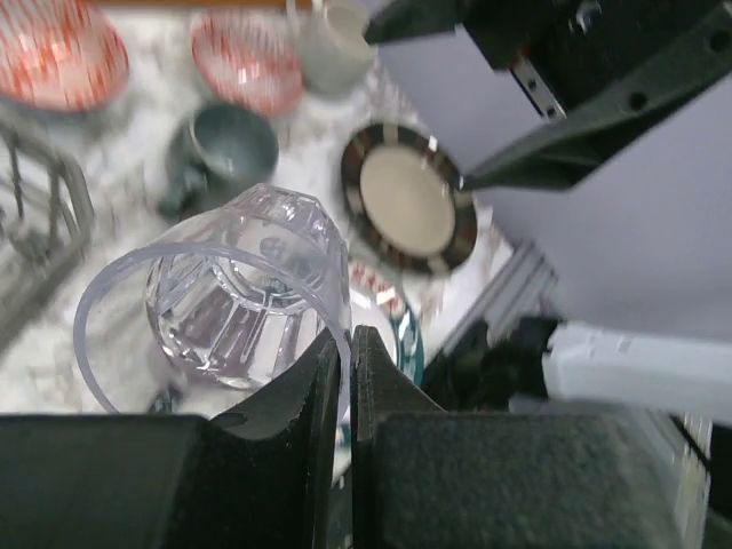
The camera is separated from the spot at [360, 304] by 500 mm.
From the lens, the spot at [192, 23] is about 508 mm away.
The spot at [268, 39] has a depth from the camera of 497 mm.
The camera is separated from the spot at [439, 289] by 598 mm.
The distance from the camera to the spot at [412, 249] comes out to 576 mm.
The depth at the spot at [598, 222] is 656 mm.
